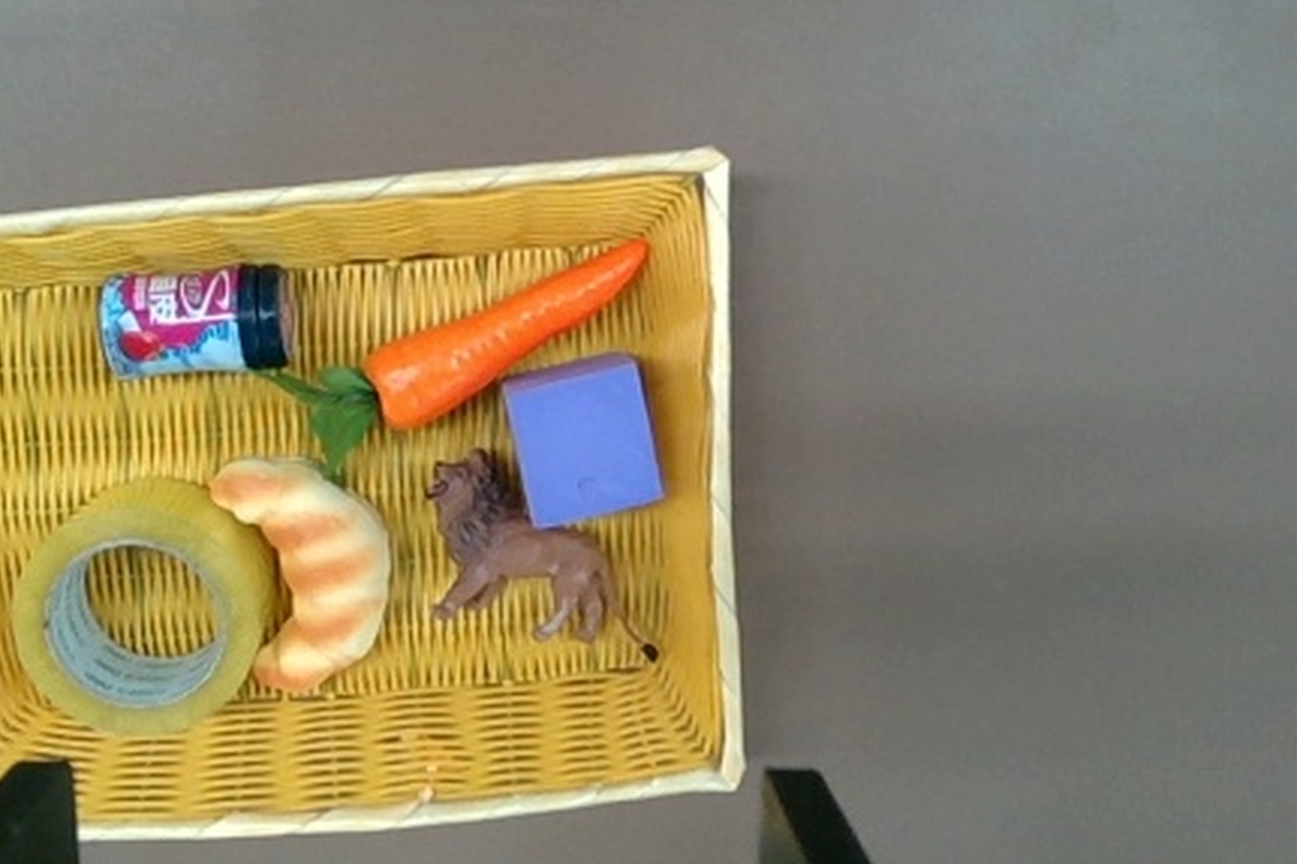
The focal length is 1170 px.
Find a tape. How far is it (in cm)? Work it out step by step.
Pixel: (121, 690)
Endpoints: (63, 712), (224, 509)
Span in pixels = √((224 - 63)² + (712 - 509)²) = 259 px
True span ≈ 11.9 cm
Depth = focal length · true span / span in pixels = 1170 · 11.9 / 259 = 53.8 cm
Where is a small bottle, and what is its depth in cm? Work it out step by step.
Pixel: (221, 320)
Endpoints: (100, 327), (289, 314)
Span in pixels = √((289 - 100)² + (327 - 314)²) = 189 px
True span ≈ 8.2 cm
Depth = focal length · true span / span in pixels = 1170 · 8.2 / 189 = 50.8 cm
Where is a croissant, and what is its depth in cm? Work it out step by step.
Pixel: (335, 549)
Endpoints: (286, 461), (336, 669)
Span in pixels = √((336 - 286)² + (669 - 461)²) = 214 px
True span ≈ 10.2 cm
Depth = focal length · true span / span in pixels = 1170 · 10.2 / 214 = 55.8 cm
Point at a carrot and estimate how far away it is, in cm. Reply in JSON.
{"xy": [434, 368], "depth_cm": 52.6}
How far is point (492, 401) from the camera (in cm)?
56.3
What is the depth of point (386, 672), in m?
0.586
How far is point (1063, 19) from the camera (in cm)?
54.1
